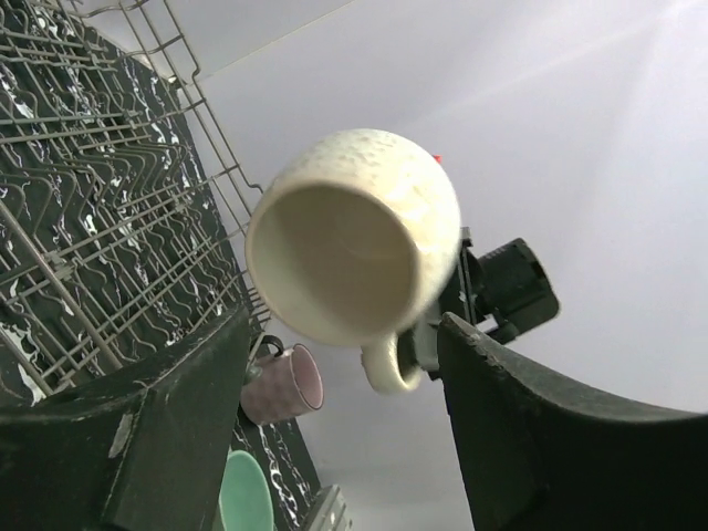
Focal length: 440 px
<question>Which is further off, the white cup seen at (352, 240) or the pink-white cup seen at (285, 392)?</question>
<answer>pink-white cup</answer>
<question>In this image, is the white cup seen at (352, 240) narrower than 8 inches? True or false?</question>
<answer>true</answer>
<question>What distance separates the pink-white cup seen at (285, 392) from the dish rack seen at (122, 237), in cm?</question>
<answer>25.9</answer>
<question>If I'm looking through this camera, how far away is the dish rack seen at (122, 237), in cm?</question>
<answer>45.9</answer>
